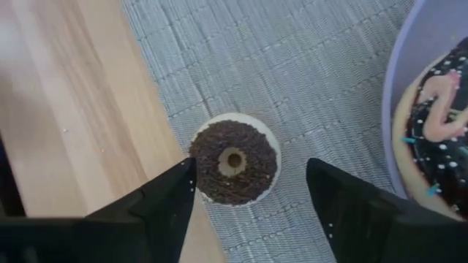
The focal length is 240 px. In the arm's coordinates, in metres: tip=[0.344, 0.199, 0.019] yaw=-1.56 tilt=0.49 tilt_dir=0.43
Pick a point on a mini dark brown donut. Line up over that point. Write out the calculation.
Mini dark brown donut: pixel (232, 189)
Going straight down, the gripper lands at: (259, 171)
Offset right in the picture ≈ -0.013 m
Offset up in the picture ≈ -0.010 m
Picture right, in the arm's axes = (cos(yaw), sin(yaw)) = (cos(-1.56), sin(-1.56)) = (0.011, -1.000)
Picture up, in the arm's axes = (-sin(yaw), cos(yaw)) = (1.000, 0.011)
Move = offset right × picture right + offset up × picture up = -0.013 × (0.011, -1.000) + (-0.010) × (1.000, 0.011) = (-0.010, 0.013) m
New position = tip + move = (0.344, 0.199) + (-0.010, 0.013) = (0.334, 0.212) m
Distance to move = √((-0.010)² + 0.013²) = 0.016 m
Lined up before moving (within 0.02 m)? 0.016 < 0.02, so yes
